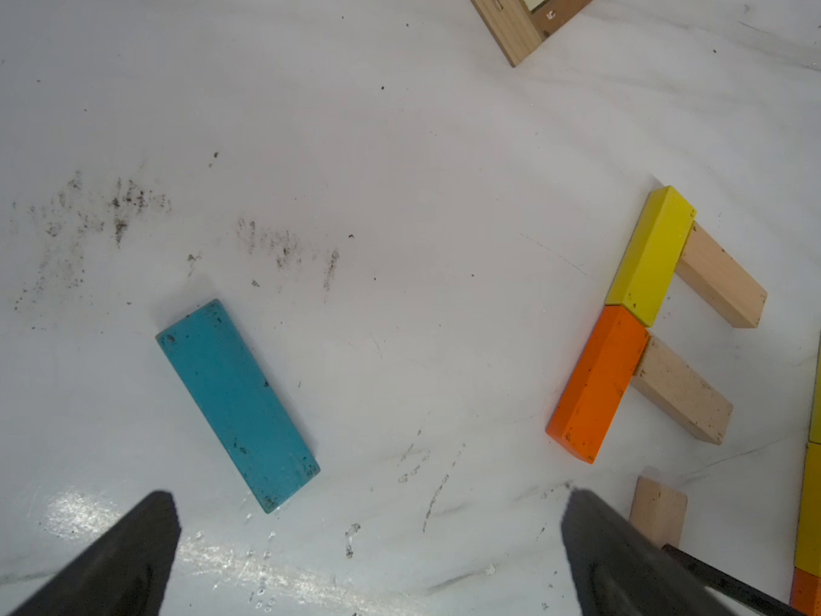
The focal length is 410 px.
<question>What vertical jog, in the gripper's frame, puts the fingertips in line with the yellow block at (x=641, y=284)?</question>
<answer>2.9 cm down.</answer>
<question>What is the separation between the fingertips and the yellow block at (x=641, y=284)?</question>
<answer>24.5 cm.</answer>
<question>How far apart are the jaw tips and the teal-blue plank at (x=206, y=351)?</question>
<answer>11.2 cm.</answer>
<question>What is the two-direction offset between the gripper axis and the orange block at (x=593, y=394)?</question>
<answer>13.2 cm right / 7.6 cm down.</answer>
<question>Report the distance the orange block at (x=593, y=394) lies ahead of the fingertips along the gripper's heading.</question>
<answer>12.7 cm.</answer>
